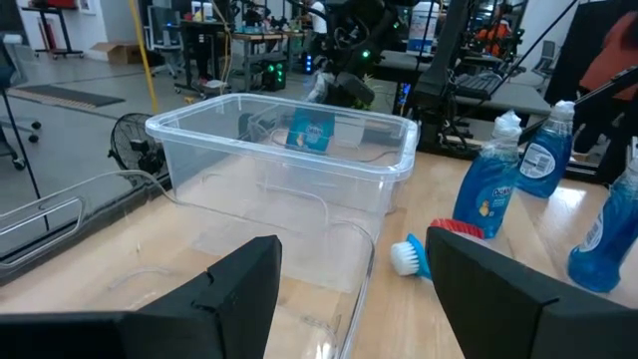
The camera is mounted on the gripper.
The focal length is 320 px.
1. How far is the bottle at (488, 184) from the end effector fingertips (centimetres)? Just the number.
36.1
